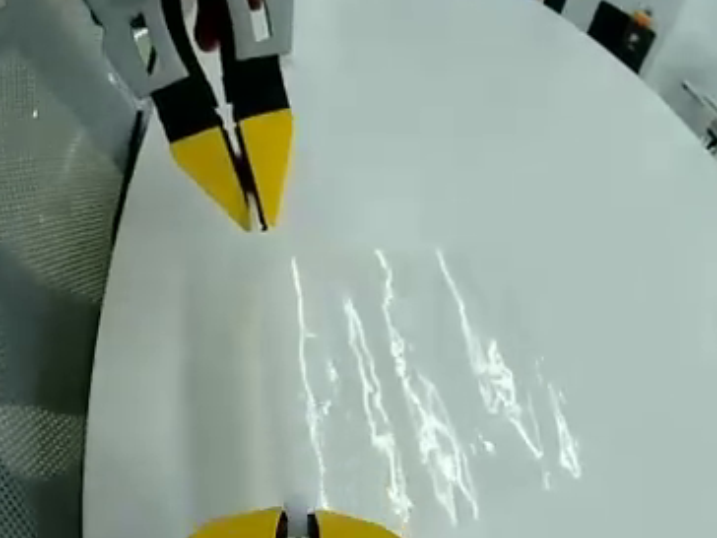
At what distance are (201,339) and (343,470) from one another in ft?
0.331

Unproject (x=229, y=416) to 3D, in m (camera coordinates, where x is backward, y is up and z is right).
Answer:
(-0.188, -0.072, -0.062)

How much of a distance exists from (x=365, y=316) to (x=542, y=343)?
12.6cm

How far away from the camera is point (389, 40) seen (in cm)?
53.5

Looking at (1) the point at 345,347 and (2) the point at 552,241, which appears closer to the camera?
(1) the point at 345,347

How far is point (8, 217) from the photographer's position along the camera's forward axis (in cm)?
17.6

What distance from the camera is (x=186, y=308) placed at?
21.8 cm

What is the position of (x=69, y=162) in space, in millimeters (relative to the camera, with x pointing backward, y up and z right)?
(-236, 82, -197)

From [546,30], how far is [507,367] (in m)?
1.100

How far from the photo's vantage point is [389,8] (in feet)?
2.162

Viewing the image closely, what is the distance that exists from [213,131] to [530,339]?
227 millimetres

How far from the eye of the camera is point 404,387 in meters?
0.221

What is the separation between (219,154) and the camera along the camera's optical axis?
16.2cm

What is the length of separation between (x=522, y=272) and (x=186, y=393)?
0.245 m

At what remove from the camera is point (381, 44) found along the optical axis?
0.519m

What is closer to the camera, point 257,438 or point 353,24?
point 257,438

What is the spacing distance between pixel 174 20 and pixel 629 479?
1.197 ft

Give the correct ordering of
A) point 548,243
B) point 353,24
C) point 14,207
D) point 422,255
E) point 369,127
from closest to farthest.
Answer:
1. point 14,207
2. point 422,255
3. point 548,243
4. point 369,127
5. point 353,24

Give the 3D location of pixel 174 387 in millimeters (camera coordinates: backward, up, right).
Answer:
(-189, -59, -92)

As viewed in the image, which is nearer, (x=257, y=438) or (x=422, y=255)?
(x=257, y=438)

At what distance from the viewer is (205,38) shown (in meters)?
0.163

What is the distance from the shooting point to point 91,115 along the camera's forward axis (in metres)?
0.266

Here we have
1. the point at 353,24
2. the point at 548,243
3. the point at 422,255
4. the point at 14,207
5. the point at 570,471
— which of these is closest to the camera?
the point at 14,207
